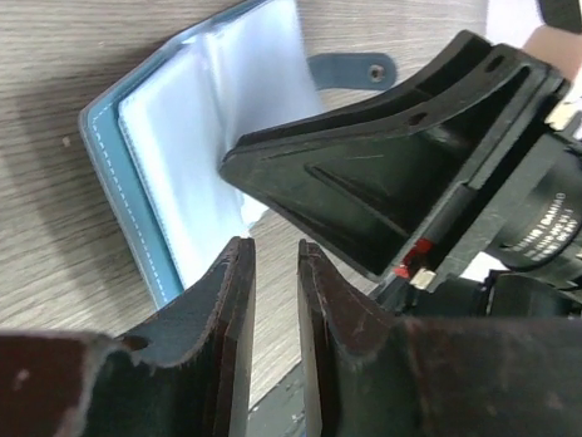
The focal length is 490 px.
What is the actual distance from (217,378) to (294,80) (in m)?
0.208

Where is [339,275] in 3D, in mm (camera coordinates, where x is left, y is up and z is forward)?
(-11, -13, 110)

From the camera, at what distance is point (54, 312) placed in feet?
0.565

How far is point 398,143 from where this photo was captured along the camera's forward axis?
18.6 cm

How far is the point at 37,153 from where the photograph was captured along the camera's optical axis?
6.16 inches

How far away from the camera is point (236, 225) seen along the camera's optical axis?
0.755 feet

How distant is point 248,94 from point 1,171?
112mm

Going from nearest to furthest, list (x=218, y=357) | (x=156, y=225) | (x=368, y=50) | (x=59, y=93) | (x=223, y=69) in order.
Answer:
(x=218, y=357), (x=59, y=93), (x=156, y=225), (x=223, y=69), (x=368, y=50)

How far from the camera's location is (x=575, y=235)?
0.643 ft

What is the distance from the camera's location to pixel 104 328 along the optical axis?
0.192 m

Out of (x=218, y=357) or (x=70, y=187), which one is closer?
(x=218, y=357)

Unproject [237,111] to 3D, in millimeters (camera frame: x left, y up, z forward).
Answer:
(24, 49, 220)

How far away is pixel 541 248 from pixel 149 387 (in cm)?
19.1

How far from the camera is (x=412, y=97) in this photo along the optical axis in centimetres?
21.2

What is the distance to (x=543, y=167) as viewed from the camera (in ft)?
0.575

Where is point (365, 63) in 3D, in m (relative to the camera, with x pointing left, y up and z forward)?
(-0.042, 0.088, 0.274)

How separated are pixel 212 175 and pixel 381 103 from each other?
80 mm

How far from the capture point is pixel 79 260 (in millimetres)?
177

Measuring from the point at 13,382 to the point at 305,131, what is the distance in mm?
192

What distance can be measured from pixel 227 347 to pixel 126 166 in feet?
0.353

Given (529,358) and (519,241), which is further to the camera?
(519,241)

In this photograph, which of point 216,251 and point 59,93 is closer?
point 59,93

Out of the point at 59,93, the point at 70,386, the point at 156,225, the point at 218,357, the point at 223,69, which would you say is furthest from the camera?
the point at 223,69
